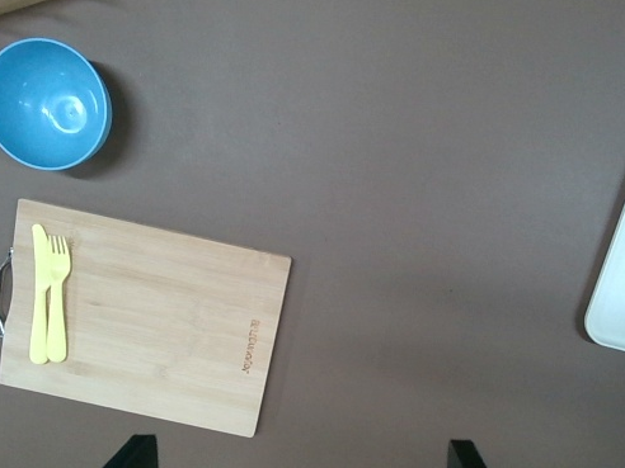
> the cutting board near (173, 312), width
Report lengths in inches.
~12.8 inches
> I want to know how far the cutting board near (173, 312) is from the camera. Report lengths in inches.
~23.6 inches
